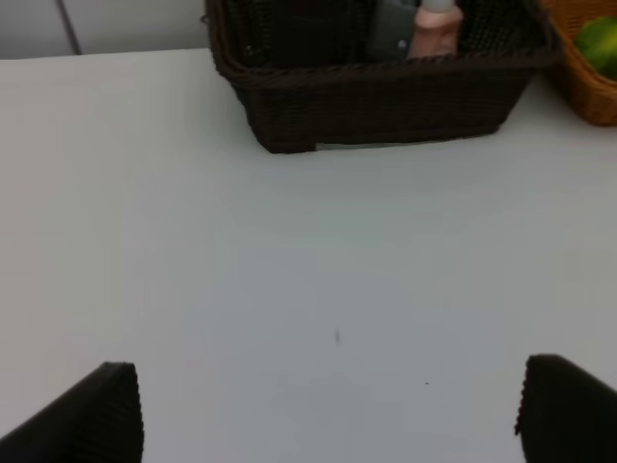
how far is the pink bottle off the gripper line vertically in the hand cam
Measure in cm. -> Approximately 5.0 centimeters up.
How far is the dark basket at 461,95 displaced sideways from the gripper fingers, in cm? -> Roughly 12.5 centimeters right.
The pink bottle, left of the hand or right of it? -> Right, no doubt.
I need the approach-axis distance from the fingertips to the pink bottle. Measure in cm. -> 42.8 centimeters in the pointing direction.
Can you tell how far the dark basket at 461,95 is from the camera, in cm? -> Approximately 50.1 centimeters.
